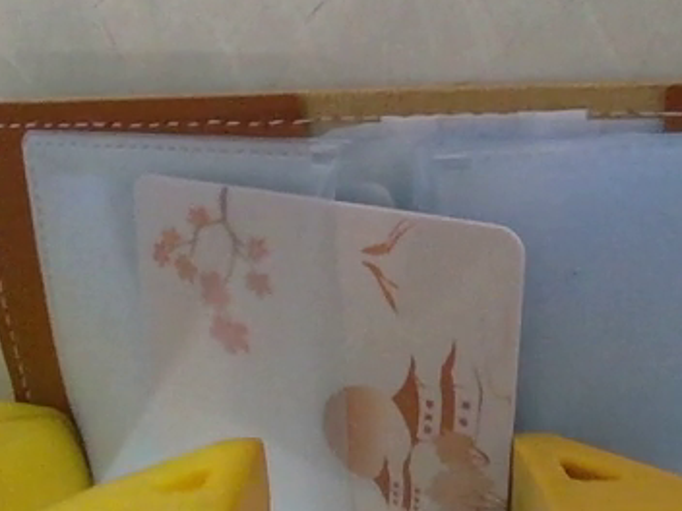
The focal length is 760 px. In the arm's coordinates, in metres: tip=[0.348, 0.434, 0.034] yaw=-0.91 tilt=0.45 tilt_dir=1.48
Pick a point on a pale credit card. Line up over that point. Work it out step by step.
Pale credit card: pixel (380, 326)
Going straight down, the gripper lands at: (401, 451)
Gap right in the image: about -0.002 m
Gap up in the image: about 0.018 m
Image right, in the arm's axes = (cos(yaw), sin(yaw)) = (cos(-0.91), sin(-0.91)) = (0.614, -0.790)
Image up, in the arm's axes = (-sin(yaw), cos(yaw)) = (0.790, 0.614)
Move = gap right * image right + gap up * image up = -0.002 * (0.614, -0.790) + 0.018 * (0.790, 0.614) = (0.013, 0.013) m
Goal = tip + move = (0.348, 0.434) + (0.013, 0.013) = (0.361, 0.447) m
Distance to move = sqrt(0.013^2 + 0.013^2) = 0.018 m
Lined up to begin with (within 0.02 m)? 0.018 < 0.02, so yes
